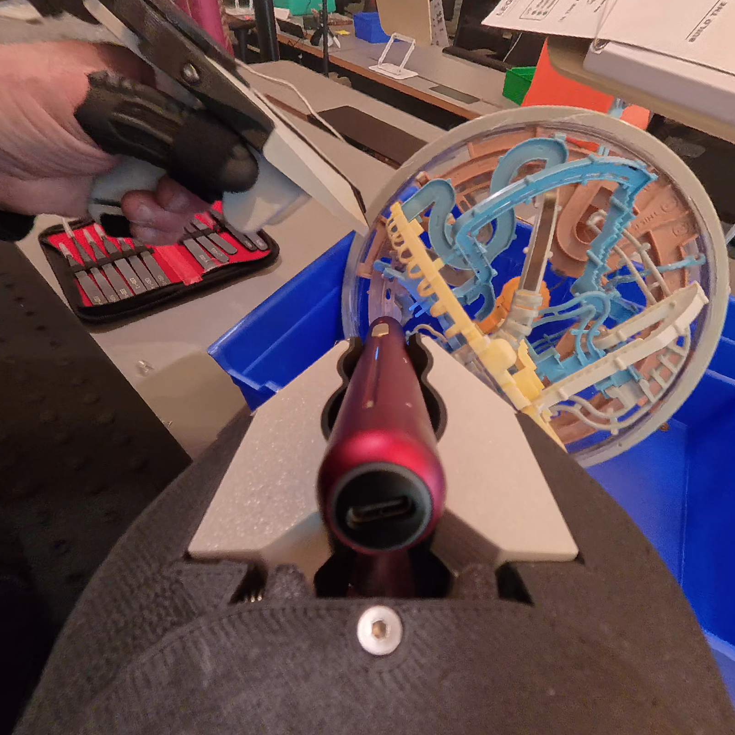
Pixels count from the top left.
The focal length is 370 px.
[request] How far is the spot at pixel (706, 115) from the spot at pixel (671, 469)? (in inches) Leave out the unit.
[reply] 10
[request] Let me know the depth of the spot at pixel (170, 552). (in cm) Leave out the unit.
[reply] 6
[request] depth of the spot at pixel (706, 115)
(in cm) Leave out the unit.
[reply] 27
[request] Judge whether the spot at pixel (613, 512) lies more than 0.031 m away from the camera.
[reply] Yes
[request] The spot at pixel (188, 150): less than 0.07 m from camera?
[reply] No
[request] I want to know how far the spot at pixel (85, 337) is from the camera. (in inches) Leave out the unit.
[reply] 11
